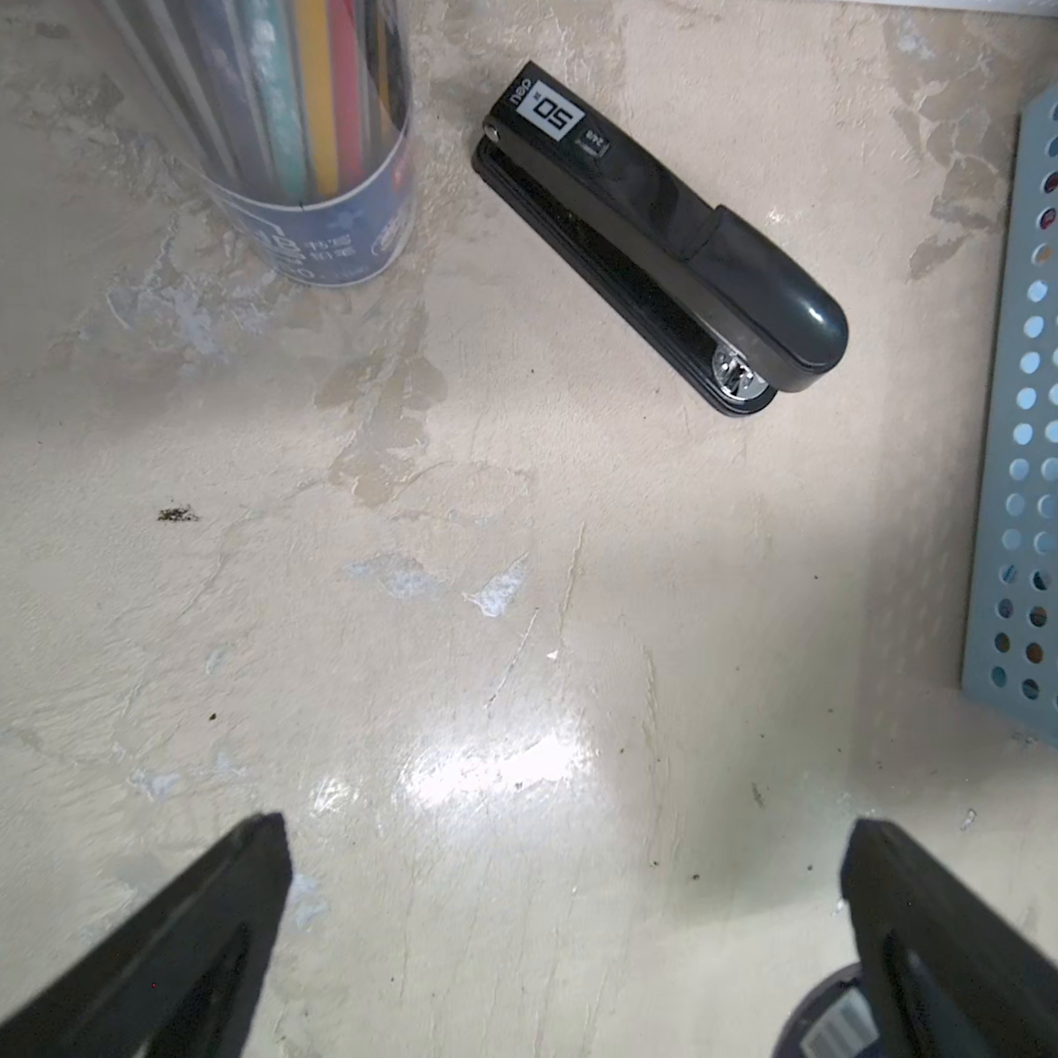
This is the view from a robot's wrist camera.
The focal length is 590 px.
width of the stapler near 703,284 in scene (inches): 2.1
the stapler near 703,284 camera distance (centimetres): 20.1
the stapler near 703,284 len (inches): 5.5
